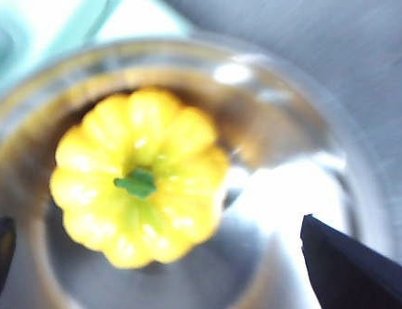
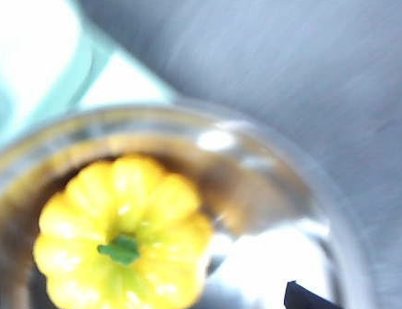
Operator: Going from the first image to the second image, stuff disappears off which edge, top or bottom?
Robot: bottom
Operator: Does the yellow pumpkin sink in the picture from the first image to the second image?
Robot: yes
